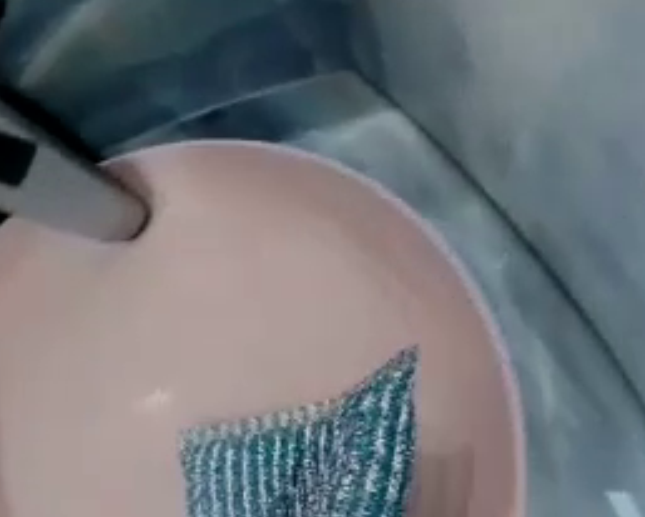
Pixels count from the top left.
the spot at pixel (x=209, y=58) depth: 228 millimetres
the spot at pixel (x=355, y=262) depth estimate: 146 millimetres
distance camera to the spot at pixel (x=365, y=28): 226 millimetres
